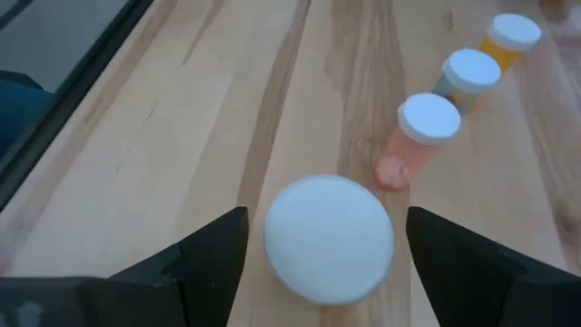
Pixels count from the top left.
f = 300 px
Which way do you tap the white cap at (328, 223), right or left in this view, to close the gap between it and the orange medicine bottle at (428, 114)?
right
In the horizontal range covered by the orange medicine bottle at (428, 114) and the white cap at (328, 223), is the orange medicine bottle at (428, 114) at the right or left end?
right
